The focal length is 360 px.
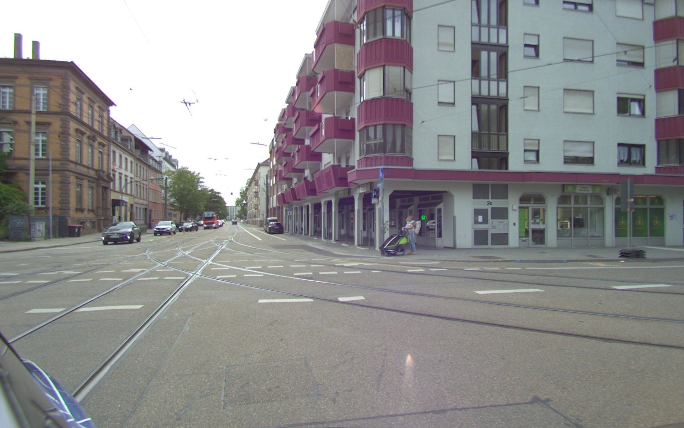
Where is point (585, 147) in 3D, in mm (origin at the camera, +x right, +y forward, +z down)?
(13710, 19575, -3496)

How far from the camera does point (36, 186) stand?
32088 mm

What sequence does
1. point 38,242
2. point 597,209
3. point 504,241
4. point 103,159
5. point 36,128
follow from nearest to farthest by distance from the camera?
point 504,241, point 597,209, point 38,242, point 36,128, point 103,159

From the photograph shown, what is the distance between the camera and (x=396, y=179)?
58.2ft

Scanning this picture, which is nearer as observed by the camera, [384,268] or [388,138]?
[384,268]

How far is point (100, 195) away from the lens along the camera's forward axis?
129 ft

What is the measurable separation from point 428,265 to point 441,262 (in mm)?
1324

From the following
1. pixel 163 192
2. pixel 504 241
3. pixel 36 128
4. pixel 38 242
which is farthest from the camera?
pixel 163 192

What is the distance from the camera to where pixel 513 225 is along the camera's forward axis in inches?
737

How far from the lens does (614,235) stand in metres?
19.6

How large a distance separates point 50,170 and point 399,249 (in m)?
33.6

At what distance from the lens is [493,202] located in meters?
18.6

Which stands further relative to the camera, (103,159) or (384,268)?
(103,159)

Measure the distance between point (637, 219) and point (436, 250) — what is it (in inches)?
504

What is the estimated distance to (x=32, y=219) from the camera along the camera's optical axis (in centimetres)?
2648

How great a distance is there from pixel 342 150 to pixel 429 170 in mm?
7963

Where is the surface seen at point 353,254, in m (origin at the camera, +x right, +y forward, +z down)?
(0.76, 15.57, 1.77)

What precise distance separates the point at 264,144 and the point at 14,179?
72.5 ft

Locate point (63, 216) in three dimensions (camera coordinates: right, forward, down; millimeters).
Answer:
(-24458, 31788, 316)

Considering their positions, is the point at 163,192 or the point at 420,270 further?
the point at 163,192

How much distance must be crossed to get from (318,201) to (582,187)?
18.4 metres

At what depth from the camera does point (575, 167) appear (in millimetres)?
19410

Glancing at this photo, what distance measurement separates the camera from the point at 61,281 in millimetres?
8086
